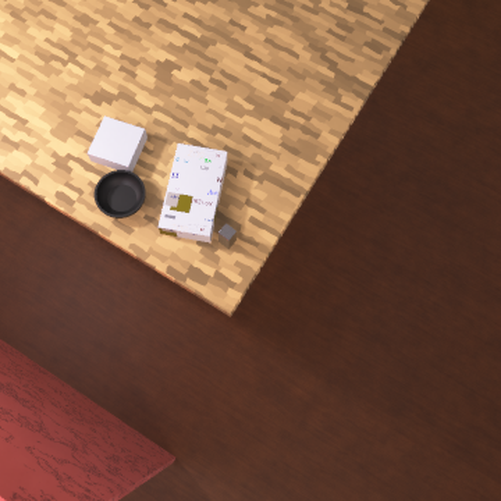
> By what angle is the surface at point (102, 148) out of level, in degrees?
1
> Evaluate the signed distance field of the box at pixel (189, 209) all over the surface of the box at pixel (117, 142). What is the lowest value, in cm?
7
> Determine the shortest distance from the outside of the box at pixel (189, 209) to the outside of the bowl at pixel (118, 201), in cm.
4
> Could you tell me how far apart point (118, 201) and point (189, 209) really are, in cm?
15
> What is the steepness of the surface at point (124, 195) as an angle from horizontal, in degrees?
0
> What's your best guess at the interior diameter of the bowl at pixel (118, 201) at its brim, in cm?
9
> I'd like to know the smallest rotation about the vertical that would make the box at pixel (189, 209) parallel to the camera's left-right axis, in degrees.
80
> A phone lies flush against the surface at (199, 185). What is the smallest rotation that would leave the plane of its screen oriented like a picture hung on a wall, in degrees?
90
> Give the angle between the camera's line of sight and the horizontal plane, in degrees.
73
